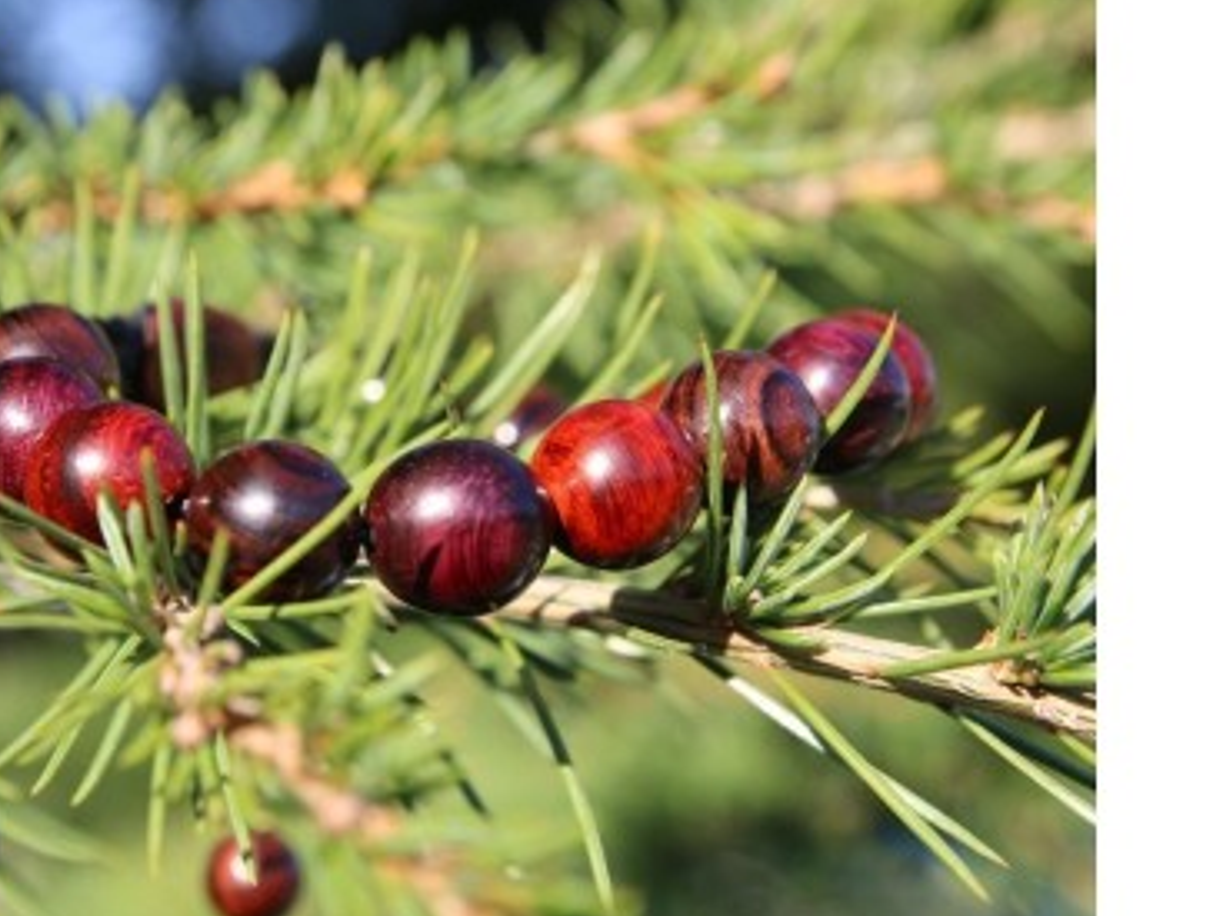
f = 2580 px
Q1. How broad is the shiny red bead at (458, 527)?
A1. That'd be about 1.5 centimeters.

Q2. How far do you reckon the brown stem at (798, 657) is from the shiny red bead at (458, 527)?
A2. About 3.4 centimeters apart.

